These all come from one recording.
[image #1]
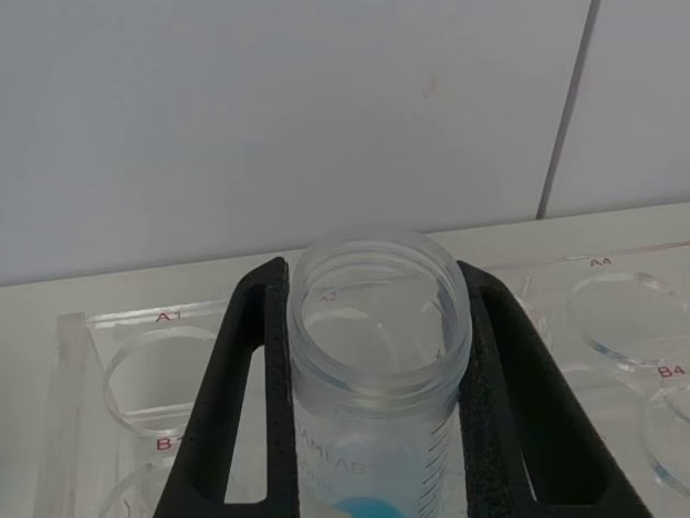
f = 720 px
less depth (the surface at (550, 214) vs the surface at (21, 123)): the surface at (21, 123)
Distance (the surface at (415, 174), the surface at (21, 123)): 14.5 cm
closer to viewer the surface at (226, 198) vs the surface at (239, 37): the surface at (239, 37)
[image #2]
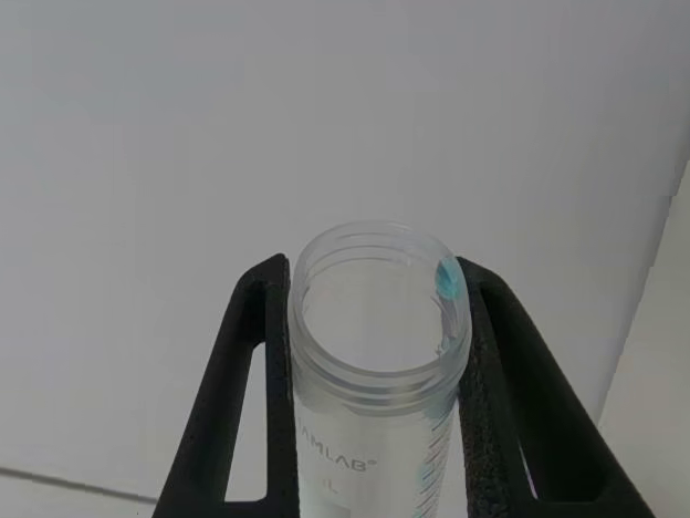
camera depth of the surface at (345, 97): 37.1 cm
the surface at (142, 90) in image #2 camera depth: 34.5 cm
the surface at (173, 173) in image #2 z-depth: 35.3 cm
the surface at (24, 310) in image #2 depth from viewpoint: 34.3 cm
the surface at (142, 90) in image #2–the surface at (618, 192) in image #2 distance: 26.6 cm
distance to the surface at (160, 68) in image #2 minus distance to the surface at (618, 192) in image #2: -6.8 cm
